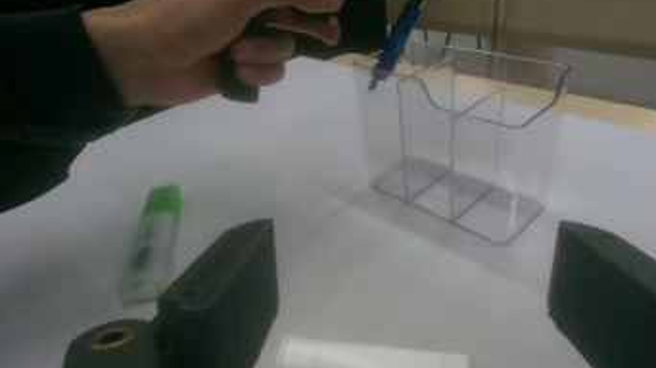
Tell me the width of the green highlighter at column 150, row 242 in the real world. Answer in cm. 2.6 centimetres
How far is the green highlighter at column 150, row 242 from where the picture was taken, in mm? 288 millimetres
